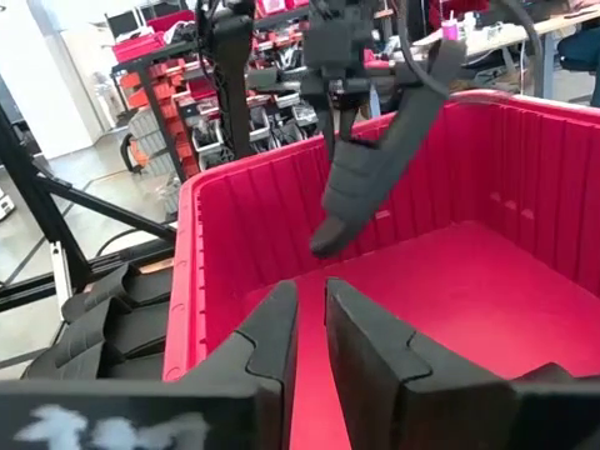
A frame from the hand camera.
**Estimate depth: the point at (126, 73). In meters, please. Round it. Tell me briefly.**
The camera sees the point at (126, 73) at a depth of 2.50 meters.

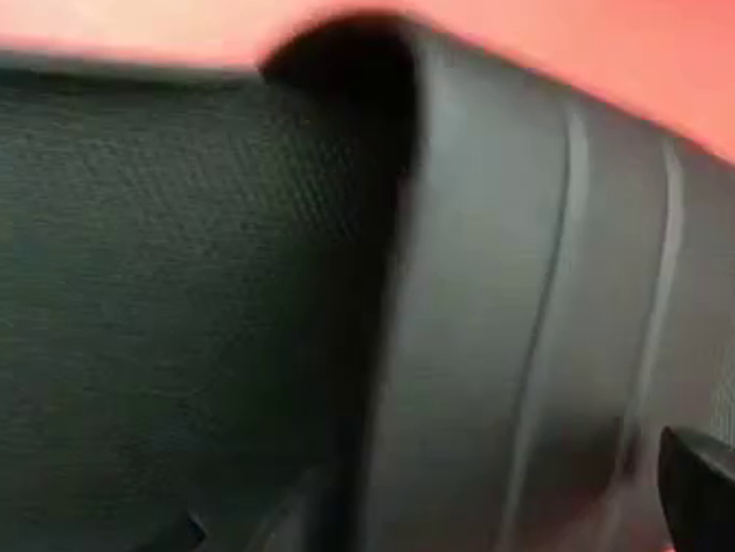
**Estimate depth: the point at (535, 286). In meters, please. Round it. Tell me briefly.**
The camera sees the point at (535, 286) at a depth of 0.10 meters.

